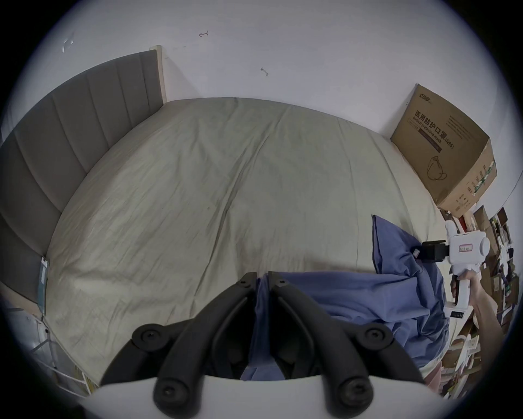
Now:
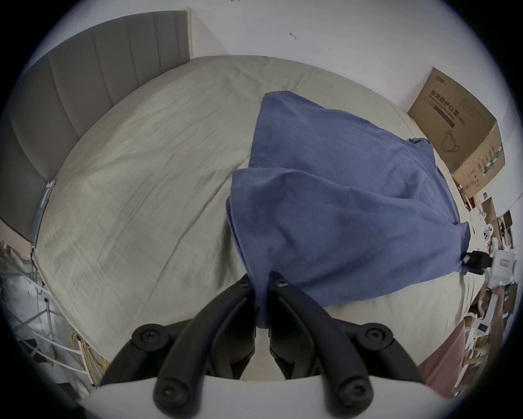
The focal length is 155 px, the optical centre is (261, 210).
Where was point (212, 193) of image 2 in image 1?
hidden
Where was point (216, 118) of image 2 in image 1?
[160, 238]
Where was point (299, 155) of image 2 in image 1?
hidden
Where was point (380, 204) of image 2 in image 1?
hidden
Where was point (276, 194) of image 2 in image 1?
hidden
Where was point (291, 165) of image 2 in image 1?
hidden
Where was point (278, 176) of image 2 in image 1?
hidden
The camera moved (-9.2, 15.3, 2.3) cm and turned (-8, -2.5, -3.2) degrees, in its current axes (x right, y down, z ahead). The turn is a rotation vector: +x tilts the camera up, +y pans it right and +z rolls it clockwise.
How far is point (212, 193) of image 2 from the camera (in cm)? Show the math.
Same point in image 1: hidden, so can't triangulate
Depth by eye: about 14.9 cm
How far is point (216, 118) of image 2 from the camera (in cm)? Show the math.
Same point in image 1: (160, 238)
Lens distortion: too large to triangulate
Depth by eye: about 21.2 cm
